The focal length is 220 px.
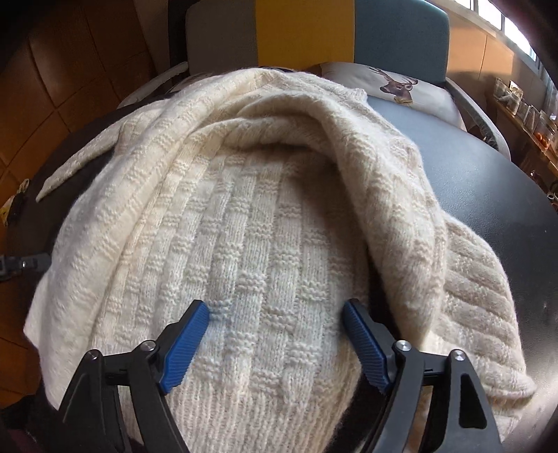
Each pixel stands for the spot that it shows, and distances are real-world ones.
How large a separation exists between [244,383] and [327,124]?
16.6cm

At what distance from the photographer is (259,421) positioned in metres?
0.08

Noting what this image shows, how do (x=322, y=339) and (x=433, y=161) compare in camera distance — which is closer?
(x=322, y=339)

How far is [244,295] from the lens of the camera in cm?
11.2

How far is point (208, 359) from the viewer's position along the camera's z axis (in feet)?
0.31

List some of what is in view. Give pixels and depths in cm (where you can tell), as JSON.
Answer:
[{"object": "cushion", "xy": [400, 87], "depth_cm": 42.8}, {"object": "table", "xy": [488, 174]}, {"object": "sweater", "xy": [262, 227], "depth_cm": 13.3}, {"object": "chair", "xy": [400, 35]}]

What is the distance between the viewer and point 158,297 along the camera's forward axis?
0.12 m

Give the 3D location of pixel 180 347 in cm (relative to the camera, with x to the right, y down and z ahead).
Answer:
(-3.9, 4.3, 7.6)

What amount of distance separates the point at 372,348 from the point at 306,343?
0.116 ft

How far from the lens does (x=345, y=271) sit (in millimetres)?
116

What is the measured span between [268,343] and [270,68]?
0.82m

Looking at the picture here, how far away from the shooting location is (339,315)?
0.10 meters

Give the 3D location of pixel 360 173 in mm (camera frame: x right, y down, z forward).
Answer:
(51, -42, 116)

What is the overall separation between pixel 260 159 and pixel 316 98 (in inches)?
2.73

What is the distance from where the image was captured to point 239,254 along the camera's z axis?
0.408 ft

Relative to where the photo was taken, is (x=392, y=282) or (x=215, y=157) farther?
(x=215, y=157)

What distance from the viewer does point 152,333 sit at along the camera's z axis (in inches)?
4.08

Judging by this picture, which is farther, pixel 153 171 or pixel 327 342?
pixel 153 171
